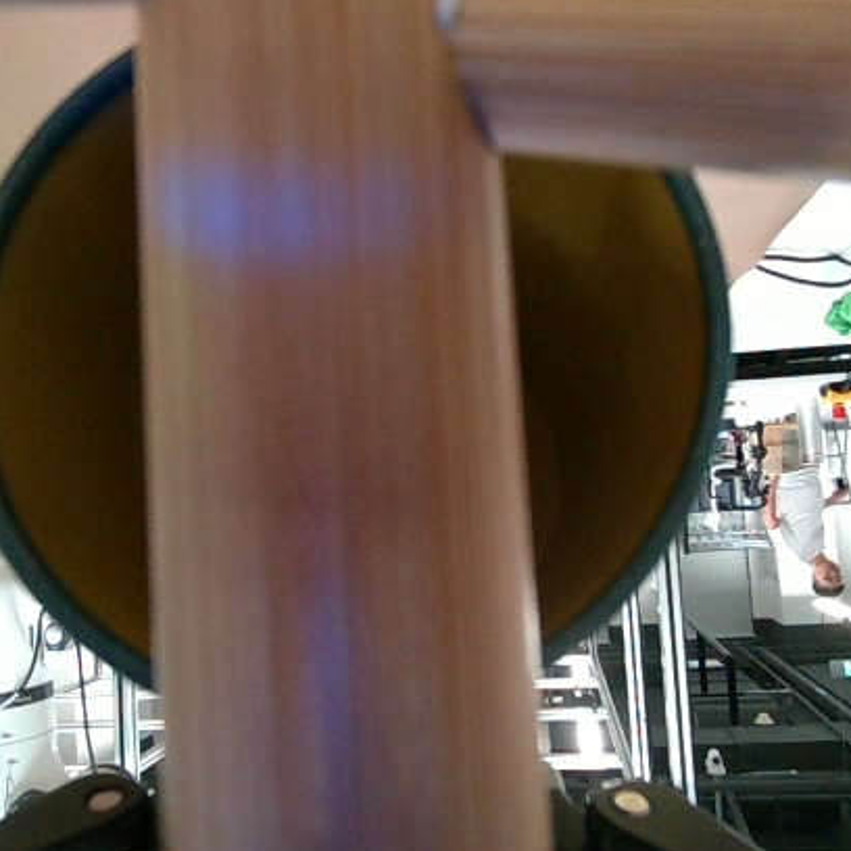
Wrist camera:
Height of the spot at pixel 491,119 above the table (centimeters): 22.8
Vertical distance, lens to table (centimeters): 26.1
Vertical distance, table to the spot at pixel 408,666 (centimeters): 27.5
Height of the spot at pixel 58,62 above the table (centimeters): 0.0
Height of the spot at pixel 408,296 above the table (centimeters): 24.3
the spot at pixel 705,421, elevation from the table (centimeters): 25.2
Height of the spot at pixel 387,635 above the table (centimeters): 27.2
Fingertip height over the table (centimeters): 30.9
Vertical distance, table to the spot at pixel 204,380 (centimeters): 24.9
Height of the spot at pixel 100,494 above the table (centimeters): 25.7
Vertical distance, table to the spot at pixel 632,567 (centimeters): 27.2
